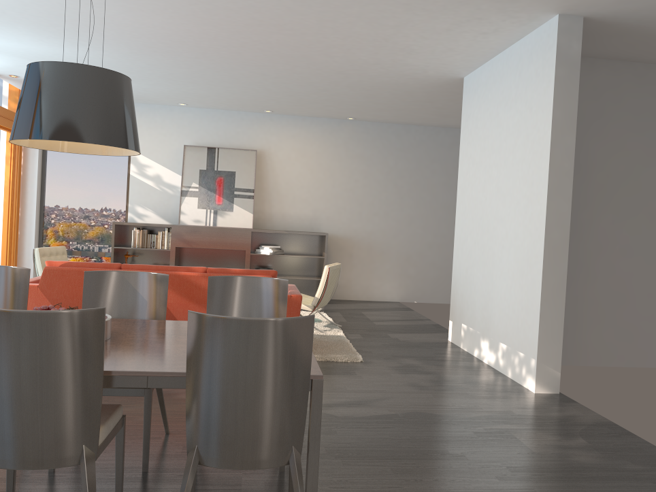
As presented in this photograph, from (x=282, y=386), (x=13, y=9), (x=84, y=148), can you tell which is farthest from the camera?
(x=13, y=9)

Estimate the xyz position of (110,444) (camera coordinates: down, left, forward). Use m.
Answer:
(1.12, 1.23, 3.45)

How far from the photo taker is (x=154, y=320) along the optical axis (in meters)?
3.44

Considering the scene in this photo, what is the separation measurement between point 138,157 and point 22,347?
8.49 metres

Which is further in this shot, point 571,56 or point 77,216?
point 77,216

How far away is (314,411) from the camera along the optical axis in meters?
2.42

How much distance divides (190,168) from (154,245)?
1408 millimetres

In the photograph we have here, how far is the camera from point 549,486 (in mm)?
3172

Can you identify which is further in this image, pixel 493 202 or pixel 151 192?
pixel 151 192

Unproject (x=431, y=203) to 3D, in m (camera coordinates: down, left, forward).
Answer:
(-0.75, -1.84, 10.74)

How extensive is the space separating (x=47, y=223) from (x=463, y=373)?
24.7 ft

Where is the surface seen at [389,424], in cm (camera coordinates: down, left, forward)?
(119, -41, 405)

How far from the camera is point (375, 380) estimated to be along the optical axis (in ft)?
17.0

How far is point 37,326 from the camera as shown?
2062mm

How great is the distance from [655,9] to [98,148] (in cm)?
430

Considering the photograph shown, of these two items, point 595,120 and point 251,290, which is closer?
point 251,290

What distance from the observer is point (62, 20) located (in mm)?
5854

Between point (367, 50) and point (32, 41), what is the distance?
3.71 m

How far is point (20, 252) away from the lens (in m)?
9.80

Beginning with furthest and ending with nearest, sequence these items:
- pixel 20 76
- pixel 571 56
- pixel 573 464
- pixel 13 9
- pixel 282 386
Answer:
pixel 20 76
pixel 13 9
pixel 571 56
pixel 573 464
pixel 282 386

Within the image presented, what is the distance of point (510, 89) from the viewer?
19.1ft

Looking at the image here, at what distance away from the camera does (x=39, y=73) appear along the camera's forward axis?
8.55ft

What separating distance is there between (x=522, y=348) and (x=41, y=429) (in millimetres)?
4170
